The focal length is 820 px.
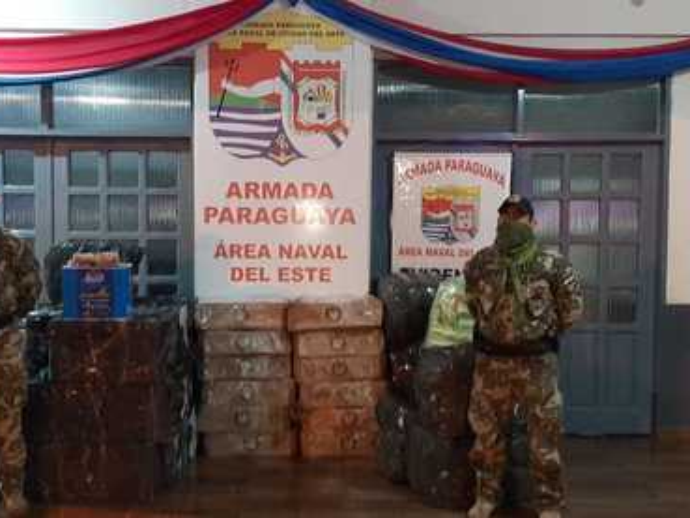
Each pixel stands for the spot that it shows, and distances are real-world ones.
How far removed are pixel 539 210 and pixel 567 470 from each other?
5.70 feet

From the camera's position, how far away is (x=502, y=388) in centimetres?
391

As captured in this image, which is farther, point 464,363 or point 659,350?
point 659,350

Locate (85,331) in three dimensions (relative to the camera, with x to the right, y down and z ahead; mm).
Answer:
(-1313, 368, 4122)

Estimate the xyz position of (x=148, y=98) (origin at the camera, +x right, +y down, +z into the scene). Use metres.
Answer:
(-1.32, -1.08, 5.49)

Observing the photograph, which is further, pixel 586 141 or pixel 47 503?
pixel 586 141

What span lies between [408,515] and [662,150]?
3022 millimetres

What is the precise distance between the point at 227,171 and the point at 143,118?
0.73 m

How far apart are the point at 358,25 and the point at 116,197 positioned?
1962 millimetres

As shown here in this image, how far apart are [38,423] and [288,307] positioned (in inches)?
63.0

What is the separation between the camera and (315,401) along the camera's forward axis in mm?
5028

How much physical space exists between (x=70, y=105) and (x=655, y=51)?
3.84m

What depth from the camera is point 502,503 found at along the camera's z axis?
4.26m

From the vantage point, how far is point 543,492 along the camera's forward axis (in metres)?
3.98

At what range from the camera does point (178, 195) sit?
18.1 feet

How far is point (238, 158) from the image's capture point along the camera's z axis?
209 inches

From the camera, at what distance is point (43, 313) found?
445cm

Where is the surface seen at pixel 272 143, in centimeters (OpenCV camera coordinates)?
(-47, -75, 531)

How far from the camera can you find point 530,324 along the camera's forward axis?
150 inches

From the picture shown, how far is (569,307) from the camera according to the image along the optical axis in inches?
151

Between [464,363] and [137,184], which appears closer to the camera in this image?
[464,363]
